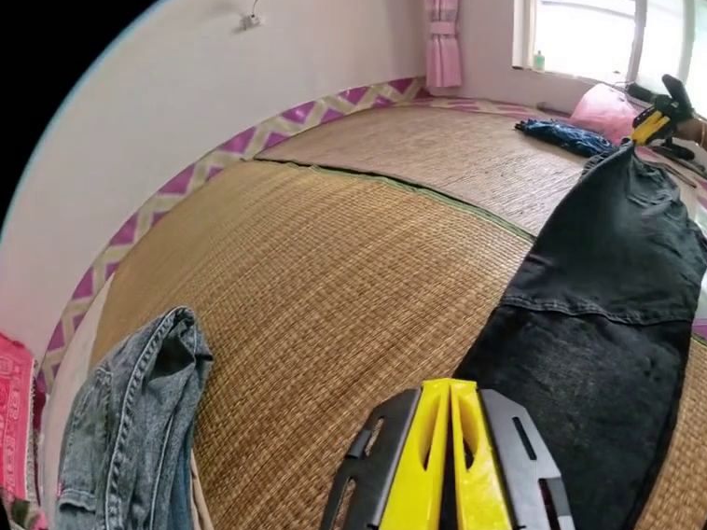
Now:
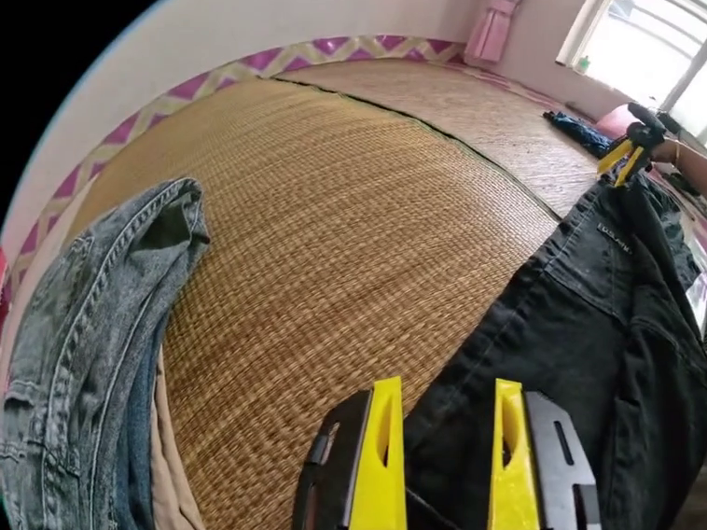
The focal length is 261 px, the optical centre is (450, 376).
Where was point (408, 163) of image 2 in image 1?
[377, 232]
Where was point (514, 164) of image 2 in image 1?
[487, 195]
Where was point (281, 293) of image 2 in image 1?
[277, 399]
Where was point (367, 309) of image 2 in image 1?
[349, 404]
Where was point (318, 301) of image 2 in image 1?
[308, 403]
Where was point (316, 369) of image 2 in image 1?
[313, 468]
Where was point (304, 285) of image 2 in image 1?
[295, 389]
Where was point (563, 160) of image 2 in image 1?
[542, 170]
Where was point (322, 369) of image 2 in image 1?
[318, 468]
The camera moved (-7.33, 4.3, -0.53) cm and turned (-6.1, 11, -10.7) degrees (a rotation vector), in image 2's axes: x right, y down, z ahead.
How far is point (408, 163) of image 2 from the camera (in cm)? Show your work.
In image 1: (377, 232)
Lens distortion: too large to triangulate
Estimated depth ≈ 34.3 cm
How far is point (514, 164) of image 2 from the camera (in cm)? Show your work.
In image 1: (487, 195)
Lens distortion: too large to triangulate
Estimated depth ≈ 43.9 cm
